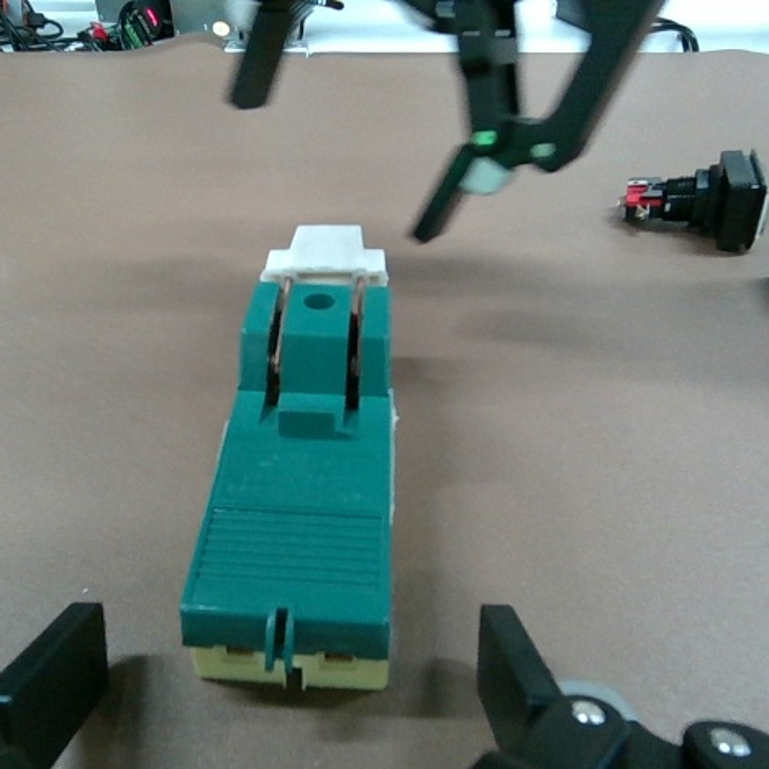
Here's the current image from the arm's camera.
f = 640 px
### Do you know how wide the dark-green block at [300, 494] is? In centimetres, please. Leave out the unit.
4.3

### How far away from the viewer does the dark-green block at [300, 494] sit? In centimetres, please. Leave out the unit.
14.7

